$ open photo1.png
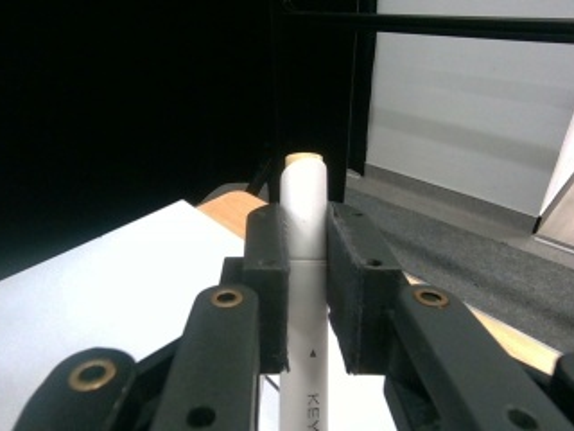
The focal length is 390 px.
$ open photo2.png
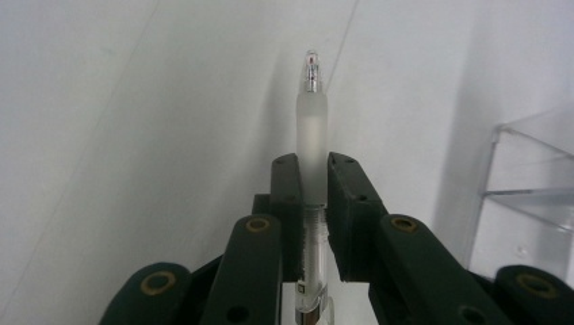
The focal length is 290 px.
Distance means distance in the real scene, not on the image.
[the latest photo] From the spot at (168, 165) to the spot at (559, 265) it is 0.7 feet.
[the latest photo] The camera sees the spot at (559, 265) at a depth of 0.5 feet.
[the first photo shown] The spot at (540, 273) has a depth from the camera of 4.4 feet.
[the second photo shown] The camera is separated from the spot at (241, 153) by 0.5 feet.
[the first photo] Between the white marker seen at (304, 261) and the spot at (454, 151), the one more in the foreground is the white marker seen at (304, 261).
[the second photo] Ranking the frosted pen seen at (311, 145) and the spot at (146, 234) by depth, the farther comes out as the spot at (146, 234).
